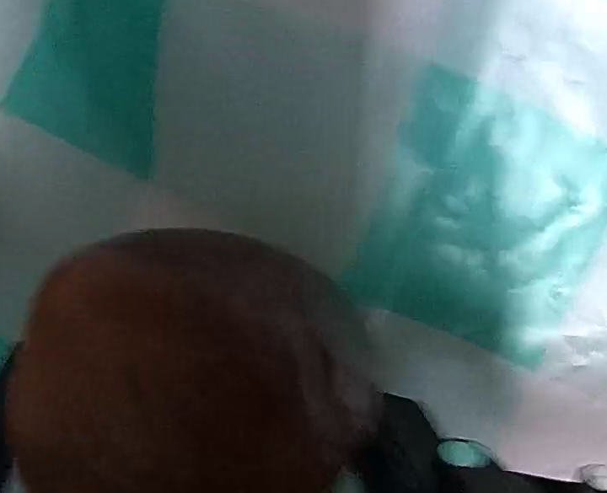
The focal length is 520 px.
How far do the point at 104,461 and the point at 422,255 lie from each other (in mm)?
85

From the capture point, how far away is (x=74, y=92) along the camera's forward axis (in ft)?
0.440

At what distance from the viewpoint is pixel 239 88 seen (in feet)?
0.391

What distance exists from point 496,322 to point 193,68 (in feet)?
0.315

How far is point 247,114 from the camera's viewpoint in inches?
4.78

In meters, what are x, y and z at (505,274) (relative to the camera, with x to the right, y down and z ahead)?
(0.050, 0.007, 0.121)

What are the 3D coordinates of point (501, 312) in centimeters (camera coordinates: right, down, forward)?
(4.9, 1.6, 12.2)

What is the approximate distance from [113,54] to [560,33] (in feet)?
0.370

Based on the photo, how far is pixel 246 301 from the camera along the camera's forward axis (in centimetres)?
7.5

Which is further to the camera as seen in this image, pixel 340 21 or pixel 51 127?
pixel 51 127

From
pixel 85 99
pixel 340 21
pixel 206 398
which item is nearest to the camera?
pixel 206 398

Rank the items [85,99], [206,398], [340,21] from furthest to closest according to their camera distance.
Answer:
1. [85,99]
2. [340,21]
3. [206,398]

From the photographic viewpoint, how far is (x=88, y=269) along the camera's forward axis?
76 mm

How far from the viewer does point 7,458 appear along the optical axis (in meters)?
0.077

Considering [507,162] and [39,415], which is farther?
[507,162]

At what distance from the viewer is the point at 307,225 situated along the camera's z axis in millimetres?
128

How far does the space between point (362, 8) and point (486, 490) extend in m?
0.098

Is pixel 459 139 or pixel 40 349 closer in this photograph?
pixel 40 349

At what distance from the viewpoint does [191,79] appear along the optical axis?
12.1 cm

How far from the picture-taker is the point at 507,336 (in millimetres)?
121

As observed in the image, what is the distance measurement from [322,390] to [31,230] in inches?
3.79

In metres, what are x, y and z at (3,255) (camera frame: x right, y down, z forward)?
(-0.081, 0.003, 0.125)

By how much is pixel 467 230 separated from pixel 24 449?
10.4cm
